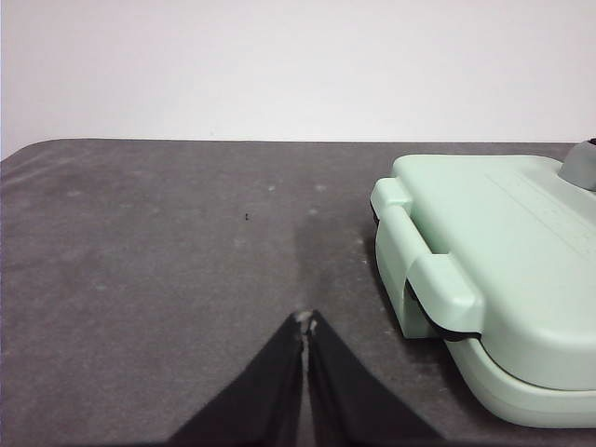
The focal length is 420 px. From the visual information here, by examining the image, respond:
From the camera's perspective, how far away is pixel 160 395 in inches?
10.15

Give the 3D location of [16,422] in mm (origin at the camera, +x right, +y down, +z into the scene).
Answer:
(-163, 112, 237)

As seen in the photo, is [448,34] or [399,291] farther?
[448,34]

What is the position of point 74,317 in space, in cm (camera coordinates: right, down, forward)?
(-17.0, 6.9, 31.5)

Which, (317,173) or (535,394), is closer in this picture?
(535,394)

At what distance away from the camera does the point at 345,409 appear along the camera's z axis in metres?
0.07

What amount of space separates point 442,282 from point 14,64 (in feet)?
2.26

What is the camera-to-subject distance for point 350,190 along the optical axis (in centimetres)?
53.7

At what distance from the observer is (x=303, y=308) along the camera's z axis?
33.3 centimetres

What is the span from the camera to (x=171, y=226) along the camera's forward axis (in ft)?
1.44

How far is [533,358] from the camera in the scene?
20.1 cm

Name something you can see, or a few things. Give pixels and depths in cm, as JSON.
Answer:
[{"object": "grill plate", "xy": [484, 270], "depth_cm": 23.9}]

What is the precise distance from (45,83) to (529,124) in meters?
0.79

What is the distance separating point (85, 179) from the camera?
1.757 feet

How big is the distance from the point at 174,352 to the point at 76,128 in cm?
53.2

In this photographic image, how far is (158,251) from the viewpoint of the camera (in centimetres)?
39.7

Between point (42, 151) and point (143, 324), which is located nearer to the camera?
point (143, 324)

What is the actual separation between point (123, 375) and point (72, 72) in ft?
1.78
